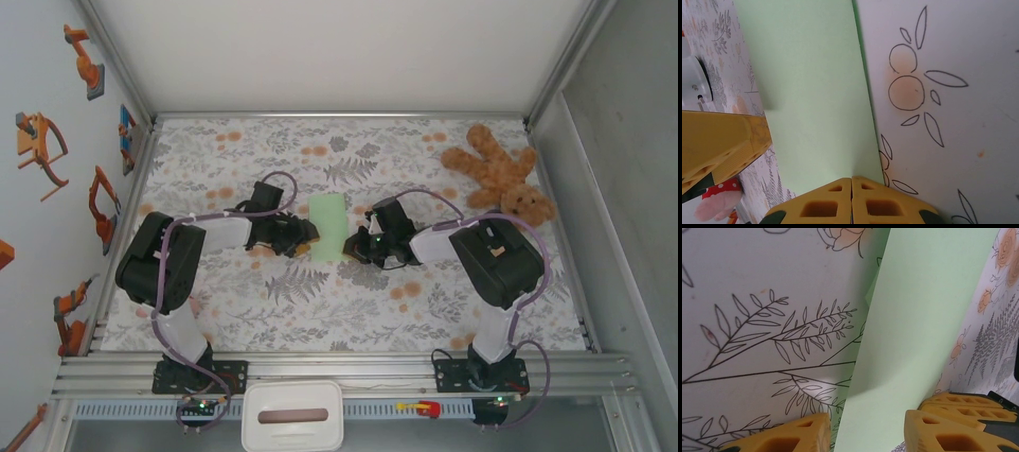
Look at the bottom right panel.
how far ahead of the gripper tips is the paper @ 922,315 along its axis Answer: 4.3cm.
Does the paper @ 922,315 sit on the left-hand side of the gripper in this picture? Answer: No.
